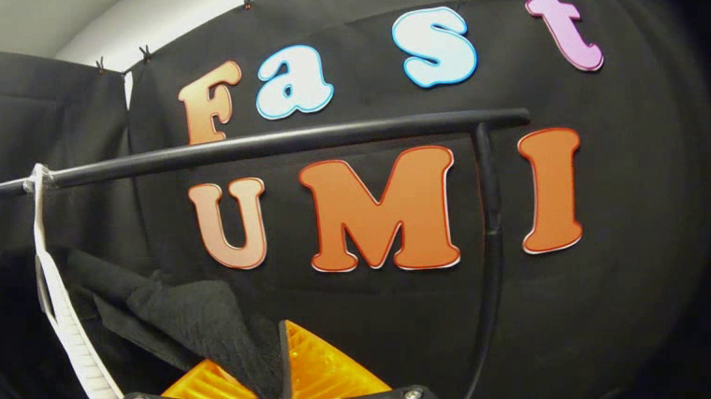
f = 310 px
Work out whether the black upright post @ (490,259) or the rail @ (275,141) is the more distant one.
the black upright post
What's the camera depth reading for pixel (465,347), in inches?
26.2 in
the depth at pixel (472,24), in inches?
24.3 in
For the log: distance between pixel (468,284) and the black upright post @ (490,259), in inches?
19.1 in
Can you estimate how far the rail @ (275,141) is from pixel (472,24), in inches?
28.9 in
